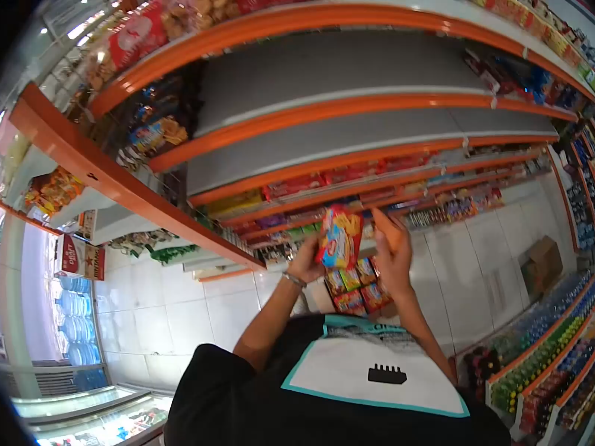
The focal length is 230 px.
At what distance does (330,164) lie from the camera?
62.2 centimetres

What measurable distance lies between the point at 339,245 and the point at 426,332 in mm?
259

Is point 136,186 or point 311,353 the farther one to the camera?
point 136,186

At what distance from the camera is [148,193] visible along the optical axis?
1.529ft

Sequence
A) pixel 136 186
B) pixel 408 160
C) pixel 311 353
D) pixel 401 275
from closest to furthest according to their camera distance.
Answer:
pixel 311 353
pixel 401 275
pixel 136 186
pixel 408 160

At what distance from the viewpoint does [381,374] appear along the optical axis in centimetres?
23.5

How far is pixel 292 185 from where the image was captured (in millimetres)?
666

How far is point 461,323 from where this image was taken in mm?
1178

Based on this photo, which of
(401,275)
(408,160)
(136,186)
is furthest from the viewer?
(408,160)

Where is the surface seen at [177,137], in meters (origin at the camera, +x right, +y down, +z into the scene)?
(-0.232, -0.163, 0.374)

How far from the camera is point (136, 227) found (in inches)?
24.42

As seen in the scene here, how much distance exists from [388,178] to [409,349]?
60.1cm

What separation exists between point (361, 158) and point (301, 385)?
58.2 cm

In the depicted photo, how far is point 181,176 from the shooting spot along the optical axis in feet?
2.124

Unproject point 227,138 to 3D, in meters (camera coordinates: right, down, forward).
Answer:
(-0.140, -0.165, 0.414)

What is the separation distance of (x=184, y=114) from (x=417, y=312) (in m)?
0.594

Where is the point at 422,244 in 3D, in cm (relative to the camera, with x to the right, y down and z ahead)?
(83.4, 14.0, 136.2)

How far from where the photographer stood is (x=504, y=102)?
0.359 metres

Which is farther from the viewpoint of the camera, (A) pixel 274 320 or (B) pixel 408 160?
(B) pixel 408 160

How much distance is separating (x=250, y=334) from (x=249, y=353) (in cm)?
4.8

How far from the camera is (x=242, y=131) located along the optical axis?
409 mm

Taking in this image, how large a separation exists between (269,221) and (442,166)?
0.724 metres

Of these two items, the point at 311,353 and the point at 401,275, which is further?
the point at 401,275
